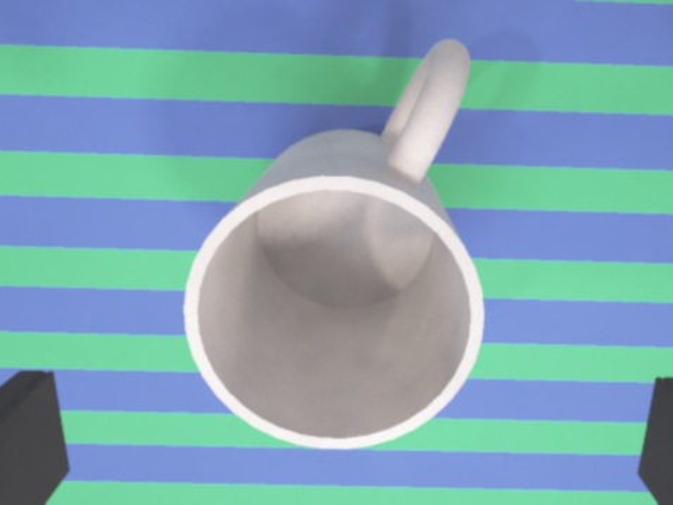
Seen from the camera, the spot at pixel (433, 281) lies further off than the spot at pixel (363, 164) by about 5 centimetres.
The mug @ (344, 281) has a depth from the camera of 22 centimetres.
A straight line from the mug @ (344, 281) to the spot at pixel (387, 380) would be 6 centimetres long.
A straight line from the spot at pixel (452, 359) to the spot at pixel (617, 358) would be 12 centimetres long.
